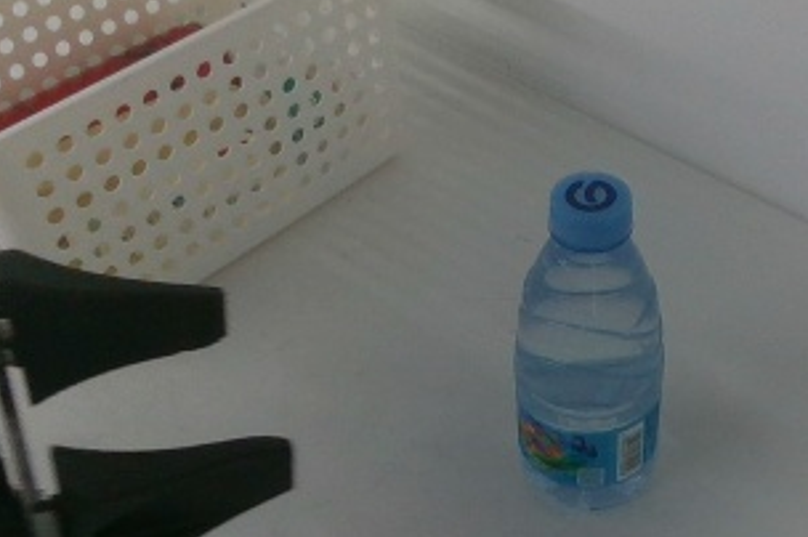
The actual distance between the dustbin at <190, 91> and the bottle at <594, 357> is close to 24.7 cm.
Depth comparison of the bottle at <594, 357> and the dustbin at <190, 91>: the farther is the dustbin.
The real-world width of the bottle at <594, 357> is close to 6.0 cm.
